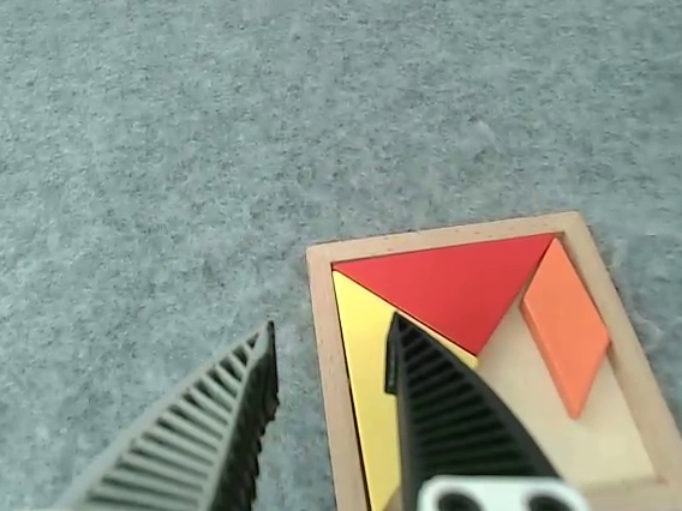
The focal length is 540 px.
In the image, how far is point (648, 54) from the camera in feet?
0.99

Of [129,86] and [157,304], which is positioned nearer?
[157,304]

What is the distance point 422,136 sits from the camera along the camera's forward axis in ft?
0.92

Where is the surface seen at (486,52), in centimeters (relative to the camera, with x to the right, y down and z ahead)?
(8.2, -11.5, 31.1)

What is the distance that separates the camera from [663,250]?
236 mm

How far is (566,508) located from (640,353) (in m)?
0.16

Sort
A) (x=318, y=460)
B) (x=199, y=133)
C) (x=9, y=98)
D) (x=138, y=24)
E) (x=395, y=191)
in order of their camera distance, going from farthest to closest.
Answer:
(x=138, y=24), (x=9, y=98), (x=199, y=133), (x=395, y=191), (x=318, y=460)

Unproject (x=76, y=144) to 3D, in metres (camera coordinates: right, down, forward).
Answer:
(-0.140, -0.059, 0.286)

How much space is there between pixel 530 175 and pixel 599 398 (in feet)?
0.36

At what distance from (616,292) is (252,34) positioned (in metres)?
0.25

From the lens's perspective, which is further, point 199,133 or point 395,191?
point 199,133

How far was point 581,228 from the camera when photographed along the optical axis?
0.23 meters

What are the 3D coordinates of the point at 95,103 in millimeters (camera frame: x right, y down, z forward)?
(-137, -85, 302)

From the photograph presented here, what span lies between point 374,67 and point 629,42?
143mm

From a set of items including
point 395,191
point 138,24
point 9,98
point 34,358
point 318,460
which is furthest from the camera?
point 138,24

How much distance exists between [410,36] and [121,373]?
242 mm

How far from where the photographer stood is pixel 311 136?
28.3cm

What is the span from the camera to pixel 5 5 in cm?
35.8

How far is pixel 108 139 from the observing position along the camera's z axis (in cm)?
28.7

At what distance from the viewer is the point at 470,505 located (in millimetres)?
76

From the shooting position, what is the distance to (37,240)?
0.25 m

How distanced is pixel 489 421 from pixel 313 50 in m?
0.27

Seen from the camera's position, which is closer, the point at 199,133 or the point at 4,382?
the point at 4,382
